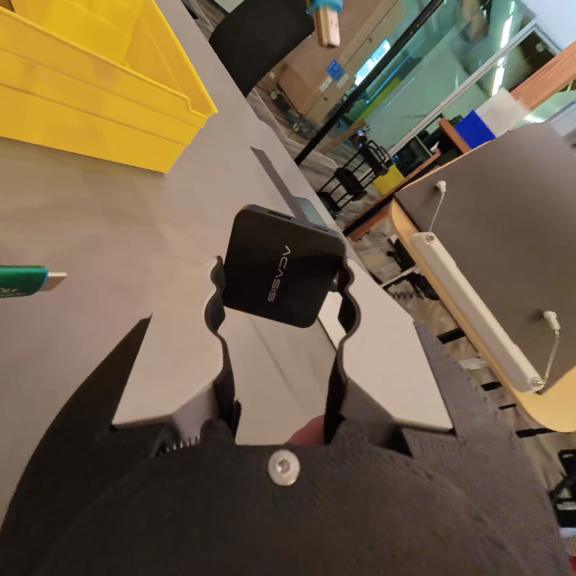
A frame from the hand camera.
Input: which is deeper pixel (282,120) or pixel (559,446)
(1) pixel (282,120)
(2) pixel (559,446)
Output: (2) pixel (559,446)
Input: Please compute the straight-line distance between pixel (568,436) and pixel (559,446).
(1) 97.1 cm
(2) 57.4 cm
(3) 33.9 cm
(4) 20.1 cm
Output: (2) 57.4 cm
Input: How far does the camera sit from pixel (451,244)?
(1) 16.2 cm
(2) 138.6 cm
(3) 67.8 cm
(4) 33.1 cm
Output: (4) 33.1 cm
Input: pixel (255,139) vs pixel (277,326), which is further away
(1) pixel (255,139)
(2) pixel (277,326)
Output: (1) pixel (255,139)
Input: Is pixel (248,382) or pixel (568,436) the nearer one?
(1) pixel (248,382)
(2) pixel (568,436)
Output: (1) pixel (248,382)
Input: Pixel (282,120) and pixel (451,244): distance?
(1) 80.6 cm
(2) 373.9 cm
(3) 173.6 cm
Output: (2) 373.9 cm
